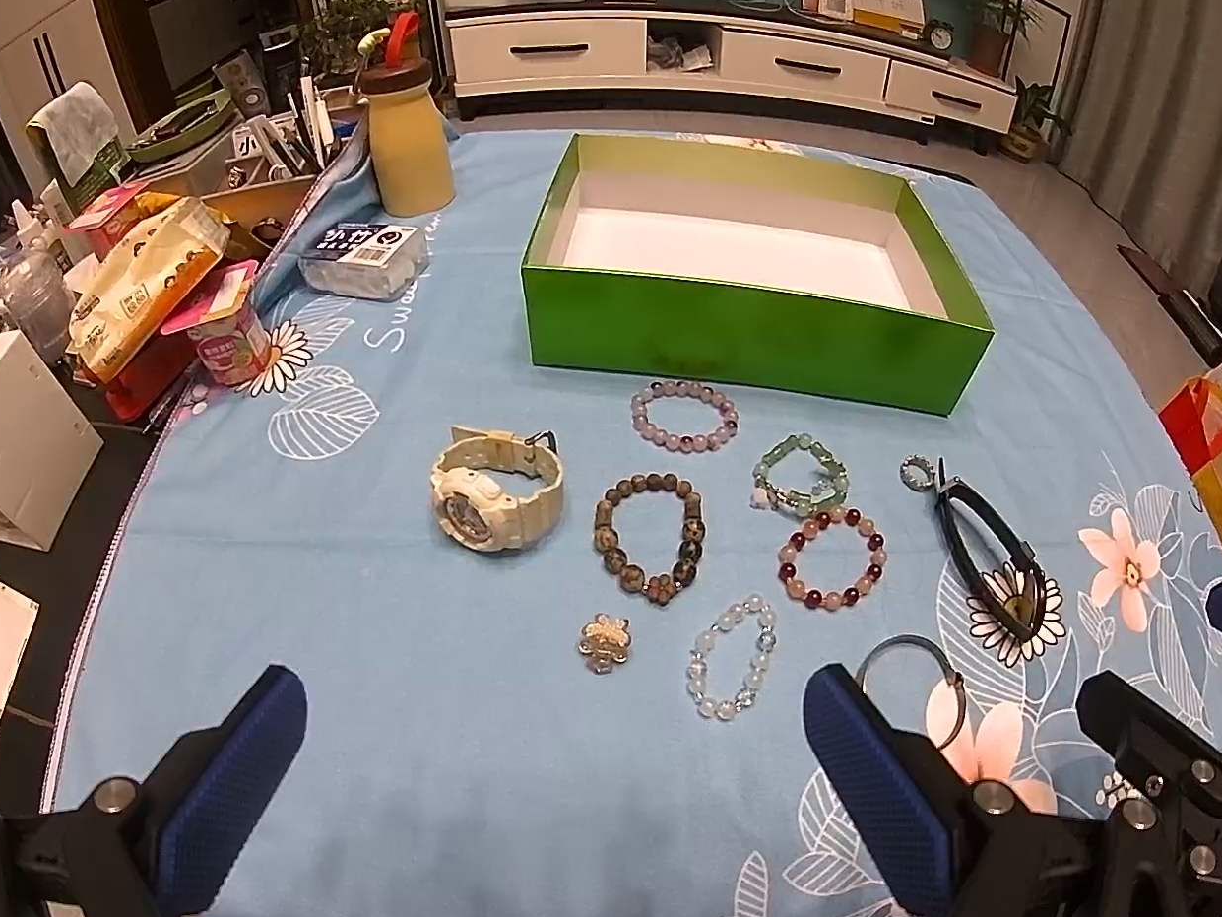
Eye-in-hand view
In a mirror-image copy of this photo, is the cream watch located at (493, 496) to the left or right of the black strap watch located at (987, 550)?
Right
Were the wrist camera rolled upside down about its lens axis, would the black strap watch located at (987, 550) show up to the right or left of the small brooch located at (606, 643)?
Left
From the middle of the image, which direction, right or left, should a sideways sweep go so that it meets the yellow bottle located at (411, 136) on its way to the border?
Left
If someone wrongly assumed the small brooch located at (606, 643) and the yellow bottle located at (411, 136) were equally far from the camera, would they underestimate or overestimate how big the small brooch located at (606, 643) is compared with the yellow bottle located at (411, 136)?
Overestimate
